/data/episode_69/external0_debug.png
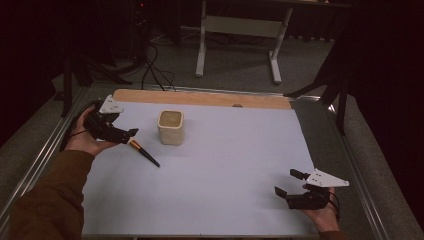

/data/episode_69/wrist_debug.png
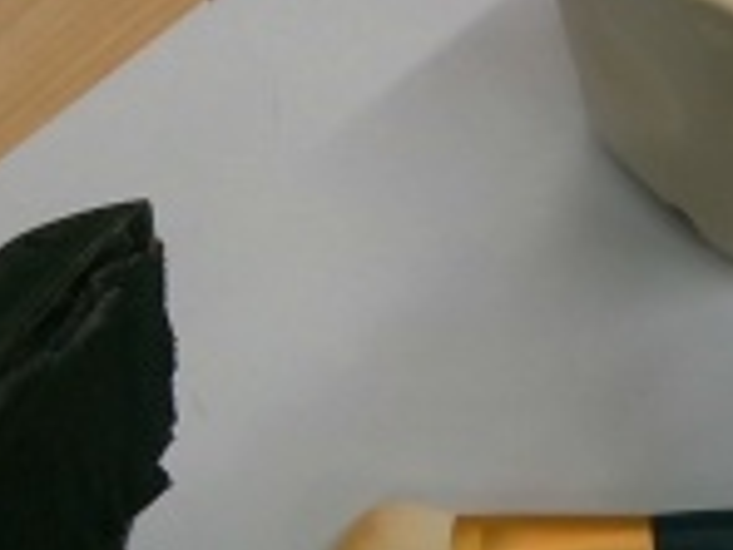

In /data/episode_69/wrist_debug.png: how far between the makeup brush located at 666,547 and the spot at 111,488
Roughly 7.0in.
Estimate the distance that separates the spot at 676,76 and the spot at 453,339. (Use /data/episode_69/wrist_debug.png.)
Close to 4.0in.
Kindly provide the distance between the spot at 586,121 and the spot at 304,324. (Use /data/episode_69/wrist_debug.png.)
Close to 3.9in.
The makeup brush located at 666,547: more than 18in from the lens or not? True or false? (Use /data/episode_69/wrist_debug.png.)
False.
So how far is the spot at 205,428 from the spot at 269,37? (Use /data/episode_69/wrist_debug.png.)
I'd say 5.2in.
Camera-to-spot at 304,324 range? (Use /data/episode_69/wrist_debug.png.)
That's 12.0in.
